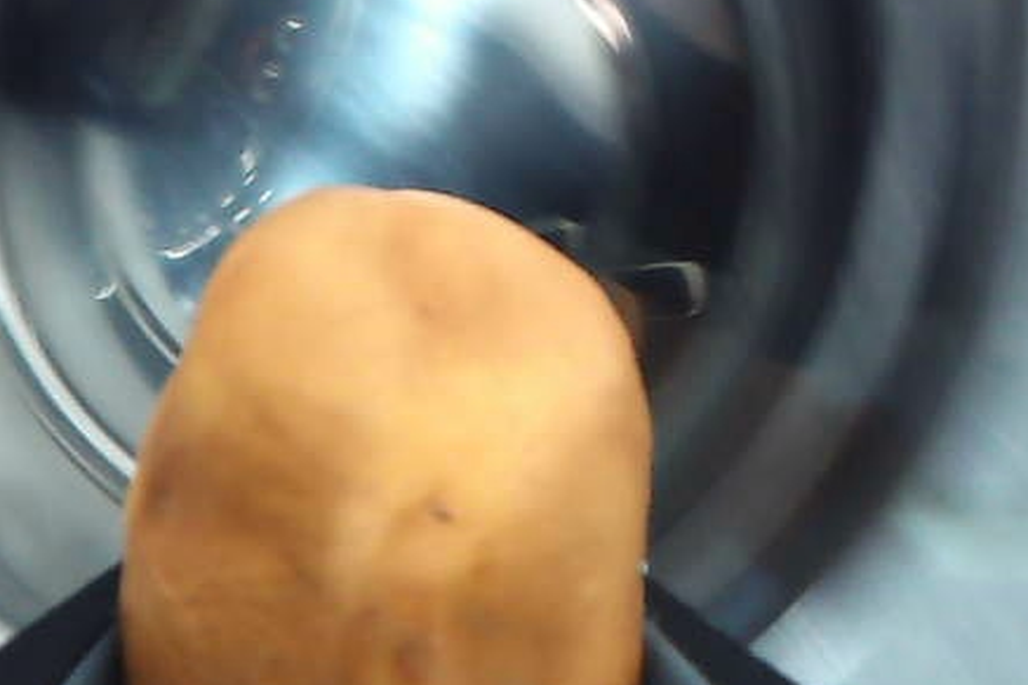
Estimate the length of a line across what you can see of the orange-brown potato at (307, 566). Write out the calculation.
Actual size ~ 5.0 cm
Opposite edges: (127, 558), (642, 581)
Size in pixels = sqrt((642 - 127)**2 + (581 - 558)**2) = 516 px
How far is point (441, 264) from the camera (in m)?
0.099
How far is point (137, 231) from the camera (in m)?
0.263
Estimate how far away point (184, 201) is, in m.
0.262
